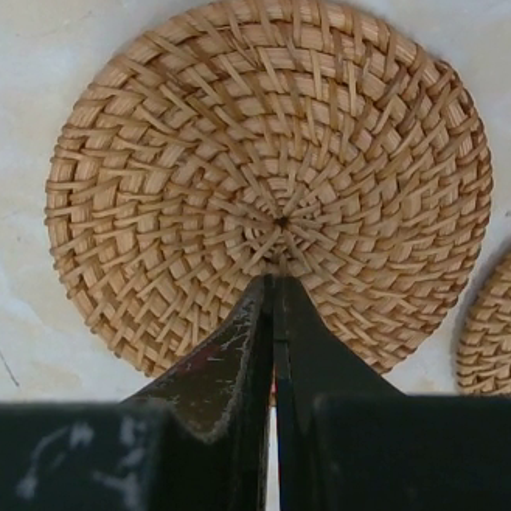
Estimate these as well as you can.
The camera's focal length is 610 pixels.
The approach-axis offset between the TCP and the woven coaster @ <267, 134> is 19mm.
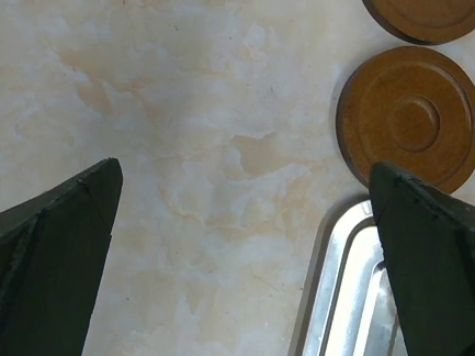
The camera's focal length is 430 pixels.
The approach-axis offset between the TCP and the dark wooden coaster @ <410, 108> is 118mm.
